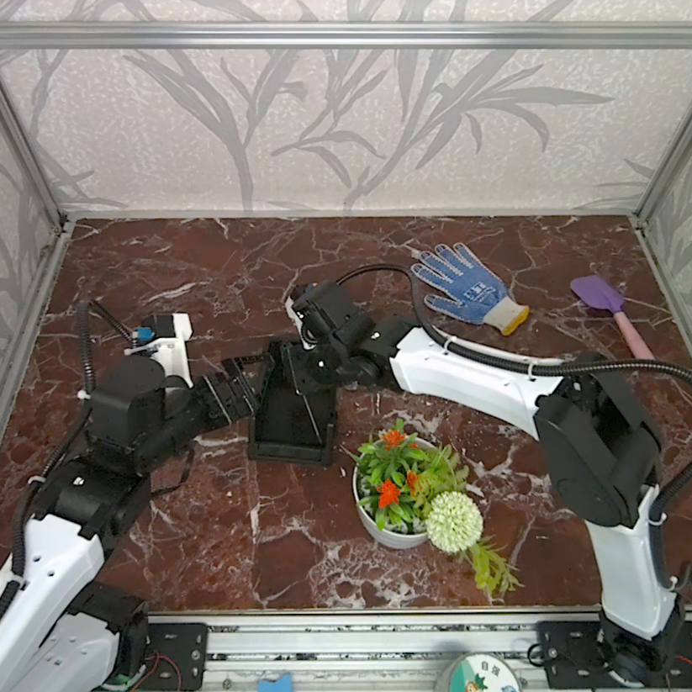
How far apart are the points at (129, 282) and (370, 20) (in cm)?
62.0
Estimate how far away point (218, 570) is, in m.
0.820
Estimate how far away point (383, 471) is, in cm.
73.3
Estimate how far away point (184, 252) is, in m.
1.185
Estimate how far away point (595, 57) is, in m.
1.030
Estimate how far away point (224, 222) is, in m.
1.233
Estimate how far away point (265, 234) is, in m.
1.215
